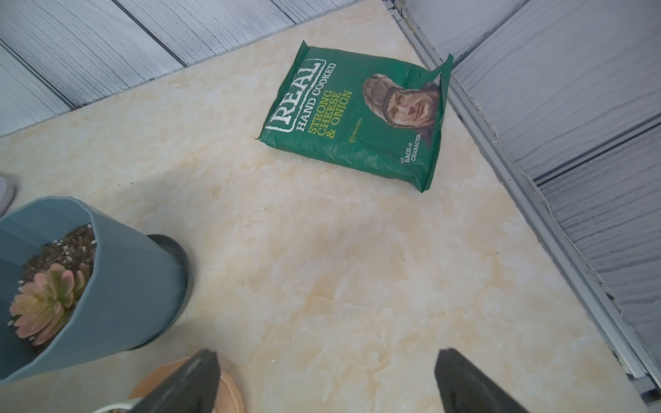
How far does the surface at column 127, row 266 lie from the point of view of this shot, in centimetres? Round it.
20 cm.
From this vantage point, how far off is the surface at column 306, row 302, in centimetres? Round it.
26 cm.
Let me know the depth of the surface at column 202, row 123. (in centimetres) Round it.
38 cm.
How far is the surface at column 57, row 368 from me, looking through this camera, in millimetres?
175 mm.
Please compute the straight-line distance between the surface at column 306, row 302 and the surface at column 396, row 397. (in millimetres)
121 mm.
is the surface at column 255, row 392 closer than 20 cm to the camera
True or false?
False.
